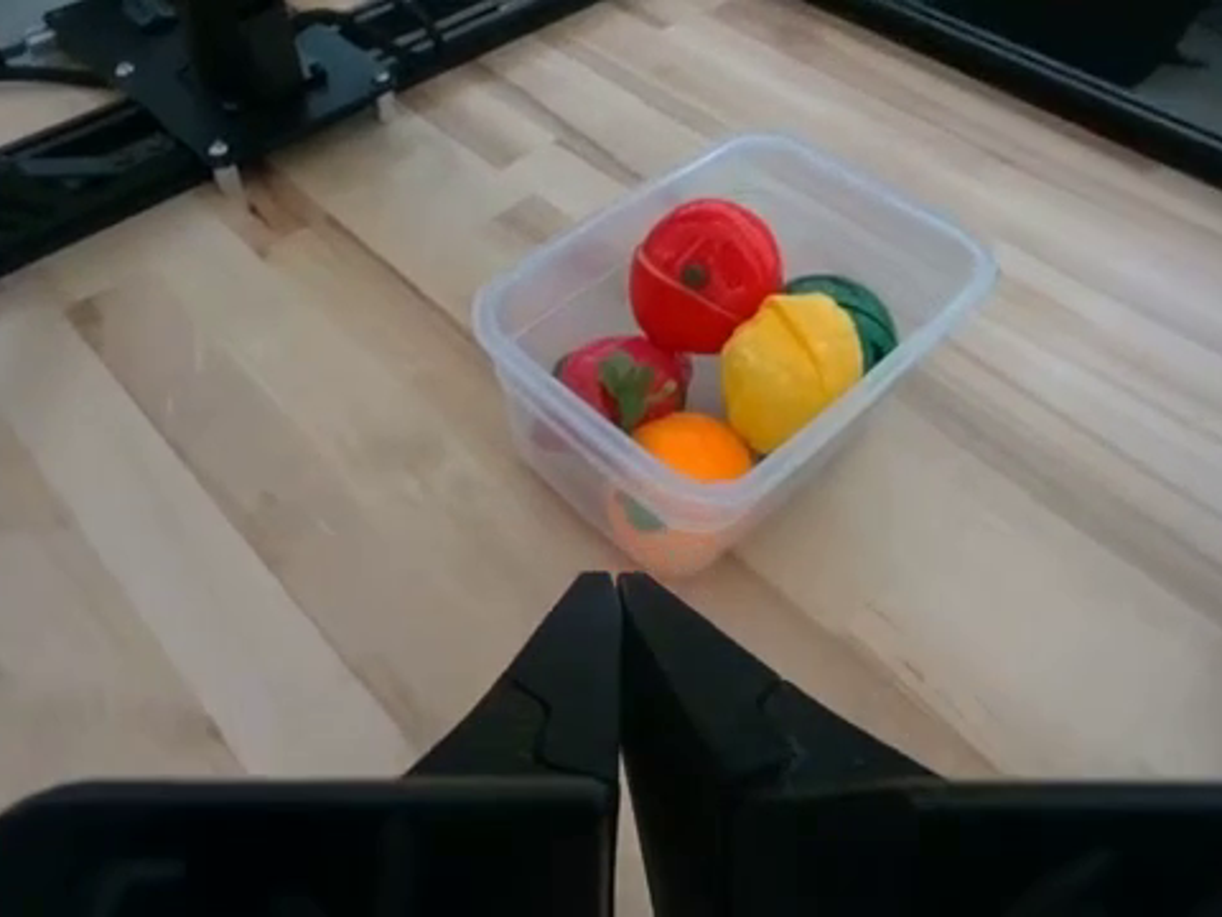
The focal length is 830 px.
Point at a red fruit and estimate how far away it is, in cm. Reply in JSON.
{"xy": [622, 373], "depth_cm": 28.6}
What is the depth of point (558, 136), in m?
0.49
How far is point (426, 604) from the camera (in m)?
0.31
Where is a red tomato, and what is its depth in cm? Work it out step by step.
Location: (709, 271)
Opposite edges: (644, 332), (755, 216)
Apparent span = sqrt((755 - 644)**2 + (332 - 216)**2) = 161 px
Actual span ~ 5.9 cm
Depth = focal length * actual span / apparent span = 830 * 5.9 / 161 = 30.4 cm
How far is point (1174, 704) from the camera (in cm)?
29.0
